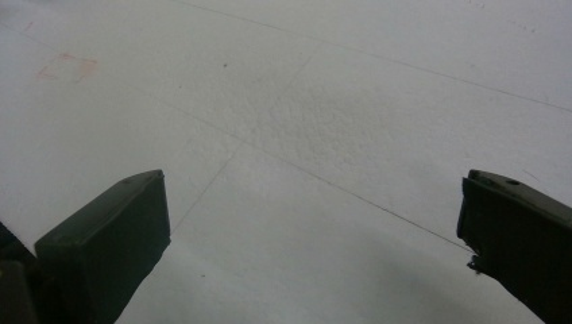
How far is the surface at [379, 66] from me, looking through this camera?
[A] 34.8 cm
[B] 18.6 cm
[B]

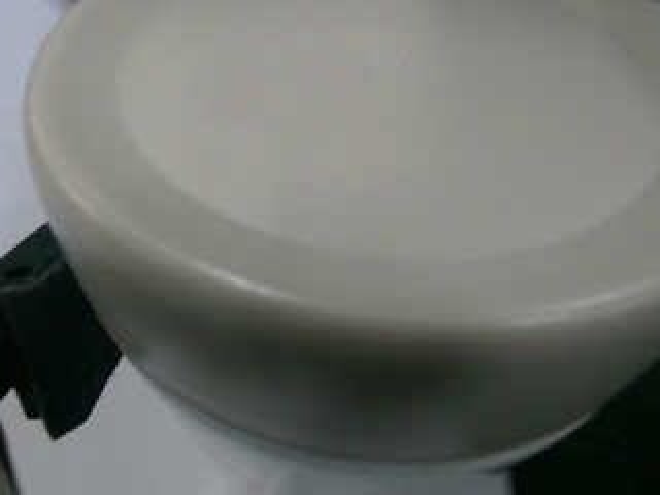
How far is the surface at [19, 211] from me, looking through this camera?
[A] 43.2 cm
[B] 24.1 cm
[B]

